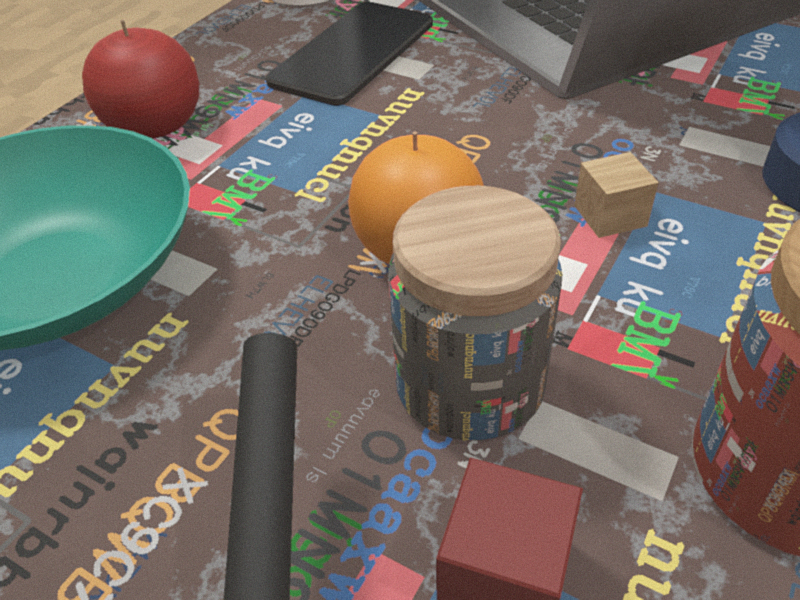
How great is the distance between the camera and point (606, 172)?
16.96 inches

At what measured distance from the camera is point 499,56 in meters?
0.59

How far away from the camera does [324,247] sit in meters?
0.44

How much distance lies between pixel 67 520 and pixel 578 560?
8.53 inches

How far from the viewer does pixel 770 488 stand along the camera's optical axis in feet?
0.92

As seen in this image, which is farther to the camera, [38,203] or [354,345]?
[38,203]

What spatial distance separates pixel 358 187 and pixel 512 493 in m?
0.19

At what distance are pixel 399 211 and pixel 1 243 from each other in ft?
0.82

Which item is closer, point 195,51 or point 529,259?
point 529,259

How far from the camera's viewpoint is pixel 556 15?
2.016ft

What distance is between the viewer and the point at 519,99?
55.0cm

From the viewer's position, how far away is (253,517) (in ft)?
0.83

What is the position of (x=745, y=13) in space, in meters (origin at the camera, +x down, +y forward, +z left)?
(-0.221, 0.579, -0.266)

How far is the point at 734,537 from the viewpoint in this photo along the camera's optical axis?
307mm

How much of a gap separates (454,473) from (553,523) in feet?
0.24

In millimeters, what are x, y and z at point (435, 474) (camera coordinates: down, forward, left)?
(77, 333, -16)

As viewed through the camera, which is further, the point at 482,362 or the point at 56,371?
the point at 56,371
